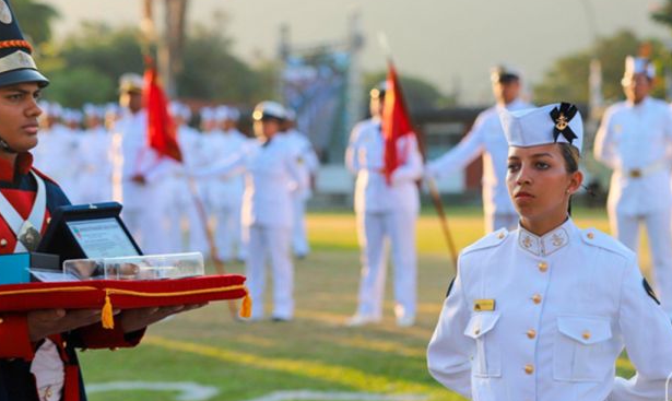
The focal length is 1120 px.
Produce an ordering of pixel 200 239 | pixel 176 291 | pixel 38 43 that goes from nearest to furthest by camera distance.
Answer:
pixel 176 291
pixel 200 239
pixel 38 43

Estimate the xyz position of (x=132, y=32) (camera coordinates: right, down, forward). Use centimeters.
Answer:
(-1280, -1060, 7085)

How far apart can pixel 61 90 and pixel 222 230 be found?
34.8 metres

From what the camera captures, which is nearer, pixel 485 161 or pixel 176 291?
pixel 176 291

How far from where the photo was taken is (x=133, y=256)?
11.6ft

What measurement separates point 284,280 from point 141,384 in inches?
138

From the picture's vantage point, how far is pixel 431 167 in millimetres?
10419

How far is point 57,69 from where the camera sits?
54377mm

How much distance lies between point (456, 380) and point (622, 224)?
6.97 metres

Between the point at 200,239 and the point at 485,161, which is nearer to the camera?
the point at 485,161

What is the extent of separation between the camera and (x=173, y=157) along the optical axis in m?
11.2

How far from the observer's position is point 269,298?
526 inches

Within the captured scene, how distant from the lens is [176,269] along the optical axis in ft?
11.1

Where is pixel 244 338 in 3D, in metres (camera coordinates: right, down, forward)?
(-0.83, 1.24, 10.15)

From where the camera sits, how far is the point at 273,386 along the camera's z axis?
7839mm

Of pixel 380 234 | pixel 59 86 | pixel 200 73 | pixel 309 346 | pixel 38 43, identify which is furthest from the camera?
pixel 200 73

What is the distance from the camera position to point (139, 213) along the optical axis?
12064 mm

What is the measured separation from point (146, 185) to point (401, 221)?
113 inches

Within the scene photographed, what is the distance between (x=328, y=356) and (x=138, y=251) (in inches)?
213

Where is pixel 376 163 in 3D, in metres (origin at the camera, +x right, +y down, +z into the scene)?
(0.40, -0.37, 11.07)

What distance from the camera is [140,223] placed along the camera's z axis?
1201 centimetres

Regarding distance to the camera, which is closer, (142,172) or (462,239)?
(142,172)

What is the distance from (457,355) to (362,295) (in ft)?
23.9
